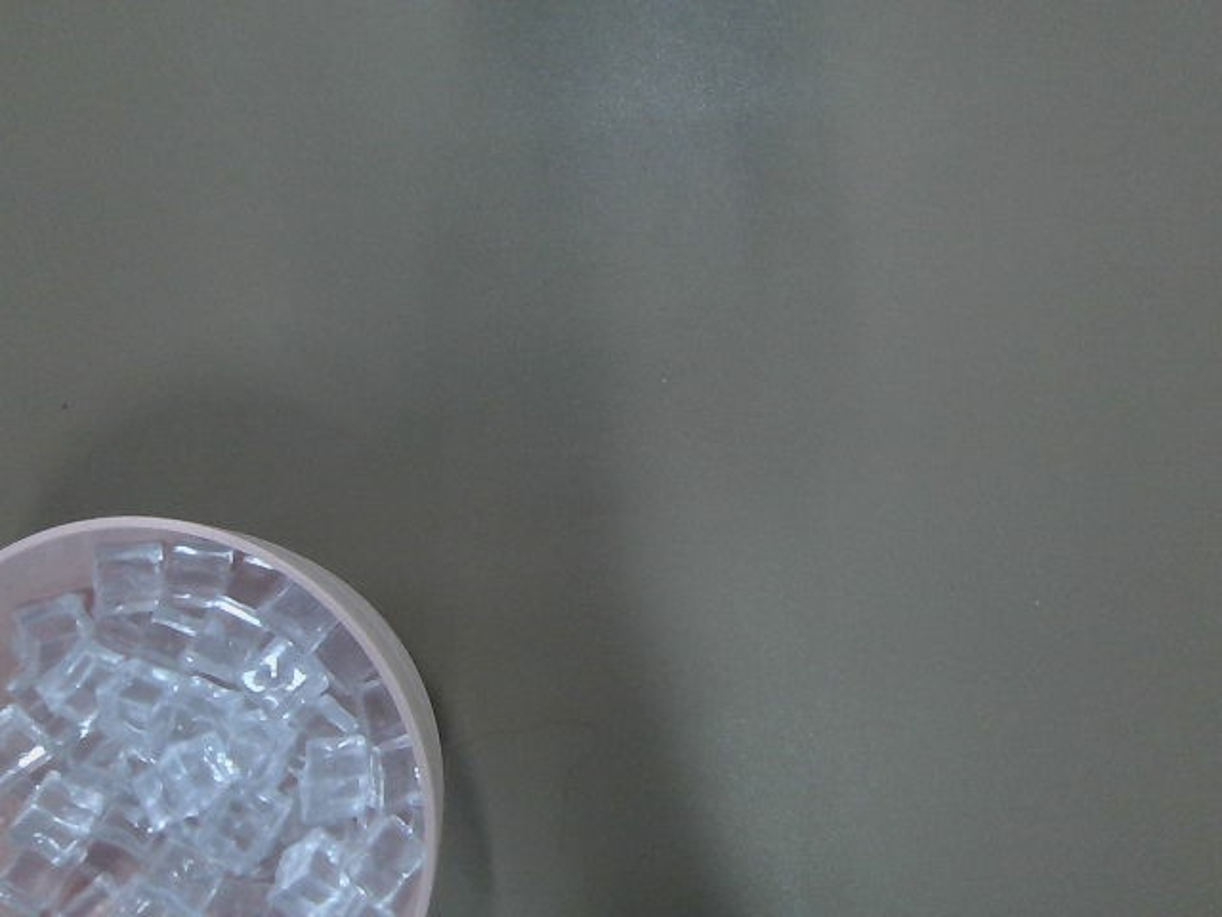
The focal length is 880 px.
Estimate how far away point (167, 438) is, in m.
0.39
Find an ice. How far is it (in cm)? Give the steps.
Position in the image: (337, 774)
Endpoints: (335, 738), (335, 822)
Size in pixels = 822 - 738 = 84 px
Real size ~ 3.0 cm
Distance from the camera = focal length * real size / size in pixels = 880 * 3.0 / 84 = 31.4 cm
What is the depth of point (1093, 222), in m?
0.35
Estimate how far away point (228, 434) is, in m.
0.38
